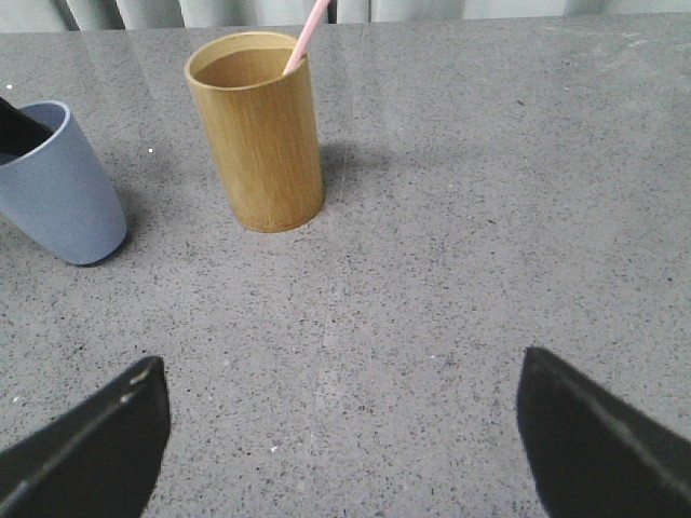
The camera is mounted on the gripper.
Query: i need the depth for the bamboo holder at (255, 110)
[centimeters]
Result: 34.1 cm
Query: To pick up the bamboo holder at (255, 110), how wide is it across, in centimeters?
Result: 7.6 cm
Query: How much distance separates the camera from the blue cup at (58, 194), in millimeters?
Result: 352 mm
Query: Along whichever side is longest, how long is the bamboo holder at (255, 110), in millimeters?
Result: 146 mm
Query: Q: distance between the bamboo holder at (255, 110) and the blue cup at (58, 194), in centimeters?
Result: 14.1 cm
